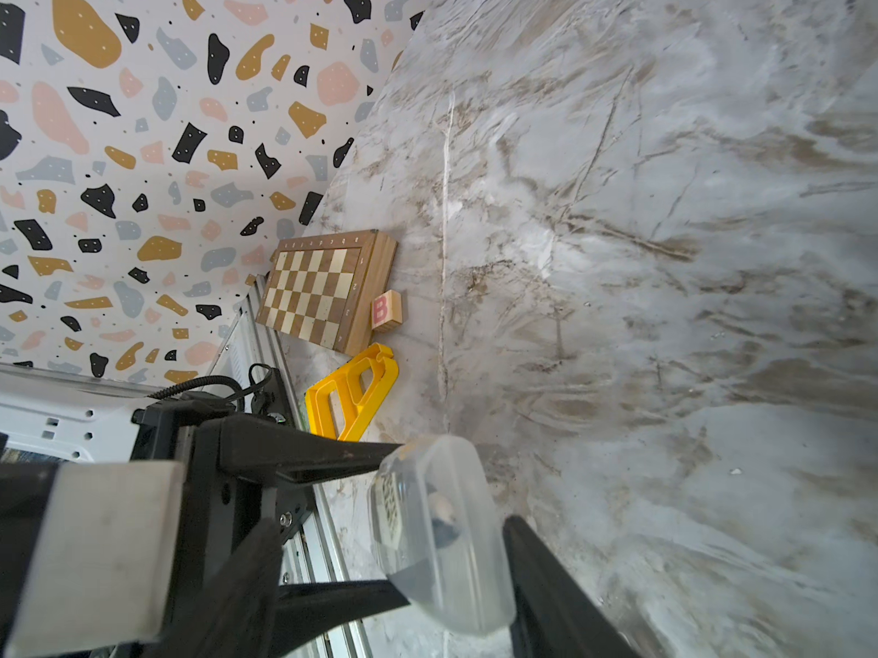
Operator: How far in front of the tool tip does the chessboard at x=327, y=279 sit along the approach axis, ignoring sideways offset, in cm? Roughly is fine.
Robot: 33
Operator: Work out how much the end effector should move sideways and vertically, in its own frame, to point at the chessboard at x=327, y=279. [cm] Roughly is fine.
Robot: left 7, then down 5
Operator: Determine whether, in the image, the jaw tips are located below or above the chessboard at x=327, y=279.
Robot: below
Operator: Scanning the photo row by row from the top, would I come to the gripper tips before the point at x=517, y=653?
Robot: yes
